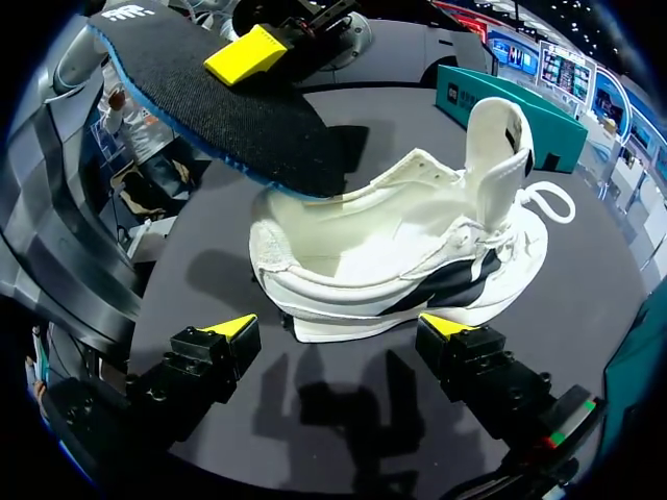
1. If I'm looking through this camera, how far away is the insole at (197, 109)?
0.062 m
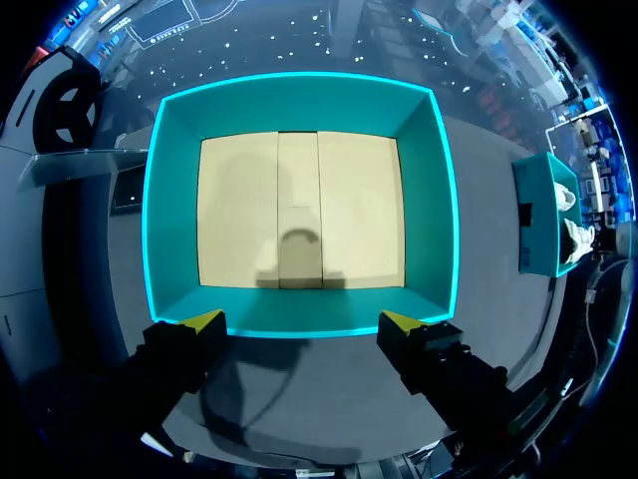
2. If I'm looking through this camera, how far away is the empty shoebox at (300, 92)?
0.228 m
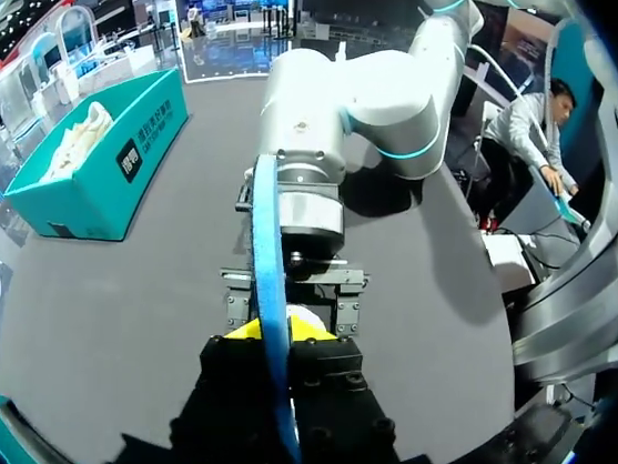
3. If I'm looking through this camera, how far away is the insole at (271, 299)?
0.078 m
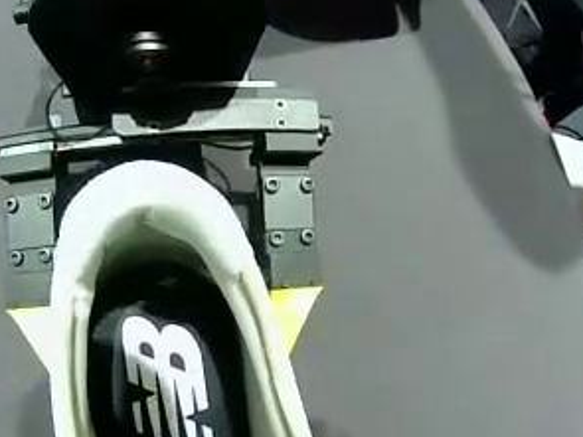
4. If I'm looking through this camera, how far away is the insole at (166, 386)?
0.135 m
